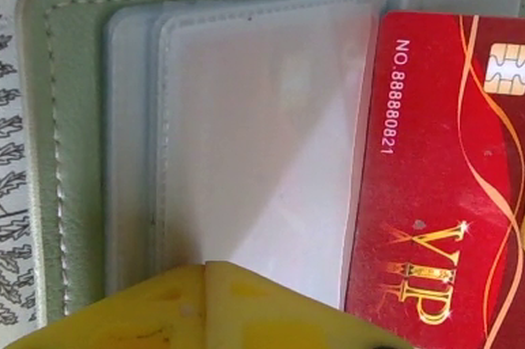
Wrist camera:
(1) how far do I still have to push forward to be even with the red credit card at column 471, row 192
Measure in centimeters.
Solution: 2.7
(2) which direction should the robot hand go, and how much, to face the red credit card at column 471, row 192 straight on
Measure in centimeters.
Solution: right by 5.9 and up by 0.2
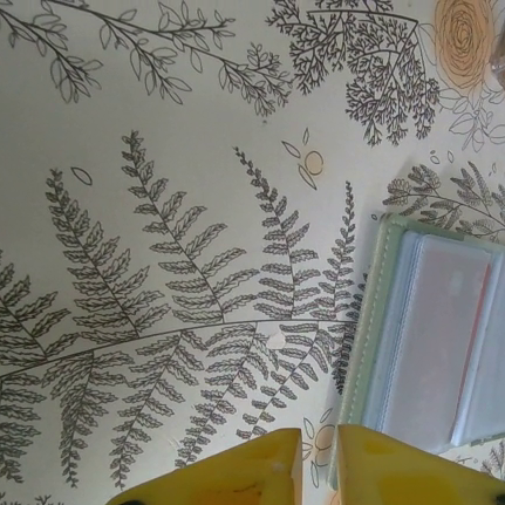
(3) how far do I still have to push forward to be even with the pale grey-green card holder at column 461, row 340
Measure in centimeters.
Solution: 10.1
